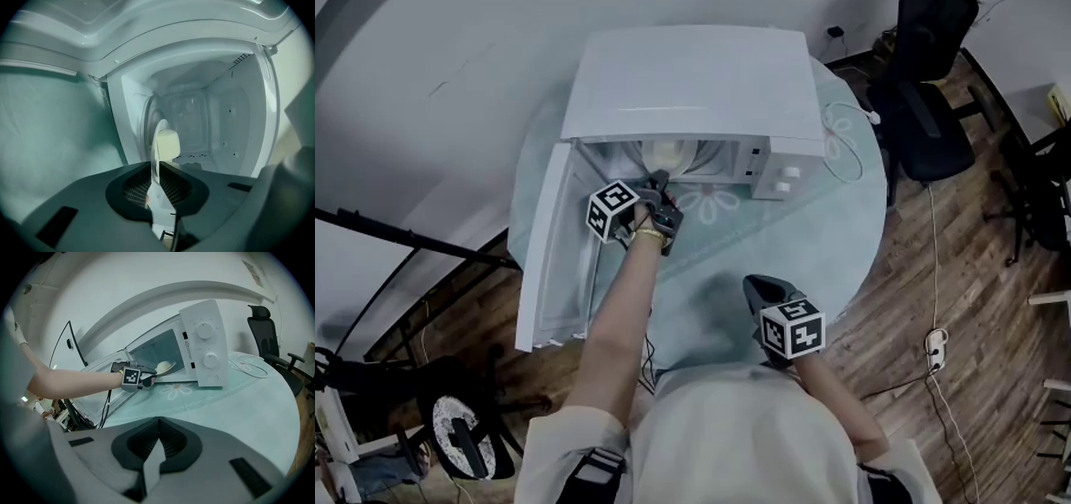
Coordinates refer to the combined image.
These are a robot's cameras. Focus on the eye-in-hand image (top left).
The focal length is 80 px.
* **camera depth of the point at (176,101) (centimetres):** 29.9
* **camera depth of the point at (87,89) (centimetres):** 8.3
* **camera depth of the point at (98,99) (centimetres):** 10.2
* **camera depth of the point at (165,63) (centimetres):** 8.0
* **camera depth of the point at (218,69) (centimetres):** 9.9
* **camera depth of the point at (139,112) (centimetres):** 12.2
